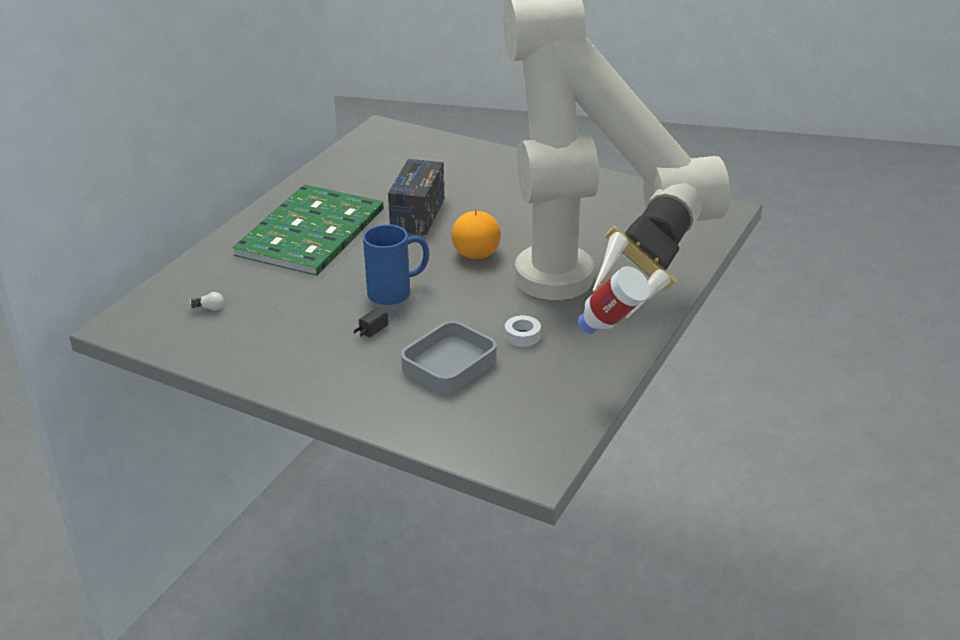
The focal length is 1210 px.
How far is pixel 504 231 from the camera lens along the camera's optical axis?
2042 millimetres

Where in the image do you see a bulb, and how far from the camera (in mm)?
[208,301], 1839 mm

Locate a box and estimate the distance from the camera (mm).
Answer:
(417, 195), 1995 mm

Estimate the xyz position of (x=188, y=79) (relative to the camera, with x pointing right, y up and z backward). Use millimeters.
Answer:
(-494, 407, -2046)

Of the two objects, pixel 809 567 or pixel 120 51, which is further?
pixel 809 567

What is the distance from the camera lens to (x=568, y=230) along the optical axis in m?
1.829

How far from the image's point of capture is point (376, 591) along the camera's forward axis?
7.820 ft

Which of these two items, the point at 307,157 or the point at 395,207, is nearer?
the point at 395,207

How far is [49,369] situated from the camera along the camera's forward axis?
193.3 centimetres

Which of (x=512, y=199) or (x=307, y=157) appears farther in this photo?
(x=307, y=157)

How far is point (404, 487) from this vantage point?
262.7 cm

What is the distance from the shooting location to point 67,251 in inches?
74.73

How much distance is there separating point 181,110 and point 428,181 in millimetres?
438

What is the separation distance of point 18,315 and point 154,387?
0.387m

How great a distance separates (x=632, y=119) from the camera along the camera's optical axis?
1758mm

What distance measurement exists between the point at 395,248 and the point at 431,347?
163mm

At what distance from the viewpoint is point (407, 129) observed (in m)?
2.363

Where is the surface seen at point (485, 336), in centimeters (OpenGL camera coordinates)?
(0.8, -2.4, -174.8)

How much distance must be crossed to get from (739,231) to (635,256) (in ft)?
1.392
